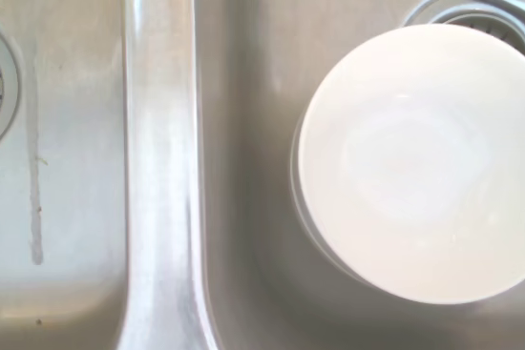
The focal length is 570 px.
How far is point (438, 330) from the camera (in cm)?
42.1
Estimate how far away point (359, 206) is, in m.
0.334
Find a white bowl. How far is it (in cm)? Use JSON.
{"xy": [426, 142], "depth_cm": 33.9}
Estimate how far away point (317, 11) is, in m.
0.428
